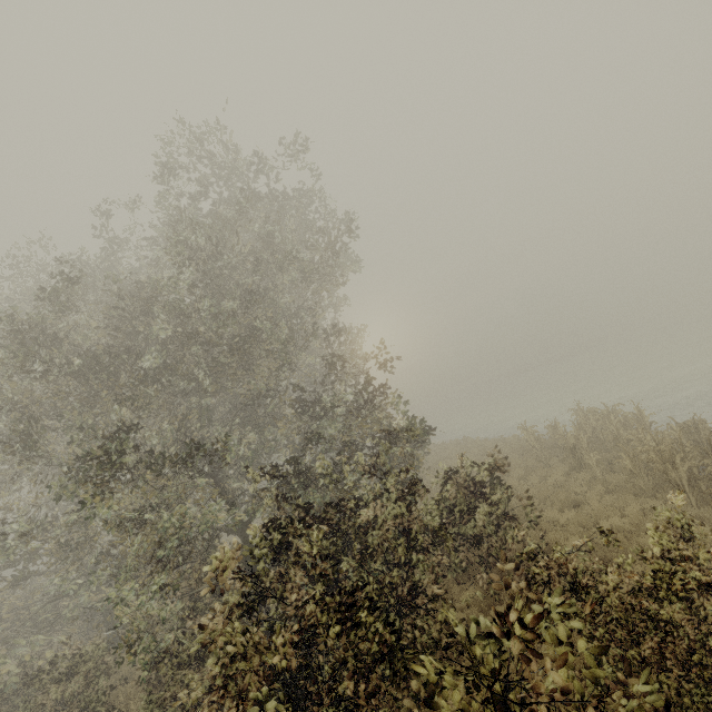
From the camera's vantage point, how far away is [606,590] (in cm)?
469

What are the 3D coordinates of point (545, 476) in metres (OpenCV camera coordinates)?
(7.93, 5.05, 14.88)

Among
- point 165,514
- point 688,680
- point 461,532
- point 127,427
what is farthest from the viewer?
point 461,532

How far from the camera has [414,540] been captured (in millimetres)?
6633

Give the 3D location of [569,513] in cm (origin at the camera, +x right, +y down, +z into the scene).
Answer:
(633, 468, 1058)

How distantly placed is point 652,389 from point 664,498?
17232 millimetres

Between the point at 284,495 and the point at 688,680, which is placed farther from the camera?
the point at 284,495

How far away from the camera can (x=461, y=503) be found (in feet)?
30.9

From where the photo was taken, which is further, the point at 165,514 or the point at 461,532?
the point at 461,532

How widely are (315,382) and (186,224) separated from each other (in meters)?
6.20

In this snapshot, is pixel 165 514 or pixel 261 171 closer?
pixel 165 514

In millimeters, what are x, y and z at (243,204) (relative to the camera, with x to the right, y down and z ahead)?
(-3261, -4386, 10281)

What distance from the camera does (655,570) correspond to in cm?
408

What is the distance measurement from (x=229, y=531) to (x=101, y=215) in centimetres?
1150

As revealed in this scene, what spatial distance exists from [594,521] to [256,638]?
10847mm

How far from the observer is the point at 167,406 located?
9.70 m

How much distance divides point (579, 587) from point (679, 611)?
3.14ft

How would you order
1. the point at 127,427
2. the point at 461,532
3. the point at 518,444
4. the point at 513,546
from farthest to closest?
the point at 518,444, the point at 461,532, the point at 513,546, the point at 127,427

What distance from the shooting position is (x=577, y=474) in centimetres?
1324

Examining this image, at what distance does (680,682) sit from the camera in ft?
13.6

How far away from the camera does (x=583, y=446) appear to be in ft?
48.0
